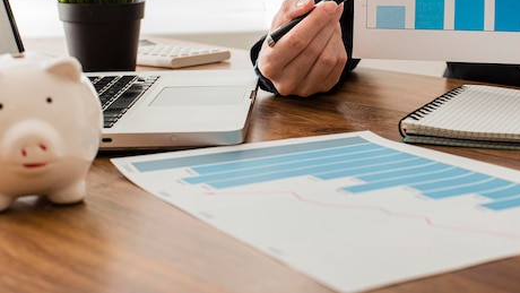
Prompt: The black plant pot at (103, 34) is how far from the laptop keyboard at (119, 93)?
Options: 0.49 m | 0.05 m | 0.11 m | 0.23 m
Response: 0.23 m

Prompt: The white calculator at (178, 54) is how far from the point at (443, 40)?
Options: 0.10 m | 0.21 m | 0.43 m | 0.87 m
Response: 0.43 m

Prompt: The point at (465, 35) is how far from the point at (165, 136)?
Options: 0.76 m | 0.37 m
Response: 0.37 m

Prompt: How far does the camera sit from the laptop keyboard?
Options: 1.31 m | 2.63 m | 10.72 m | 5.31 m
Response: 1.31 m

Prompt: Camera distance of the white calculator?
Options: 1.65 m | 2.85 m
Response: 1.65 m

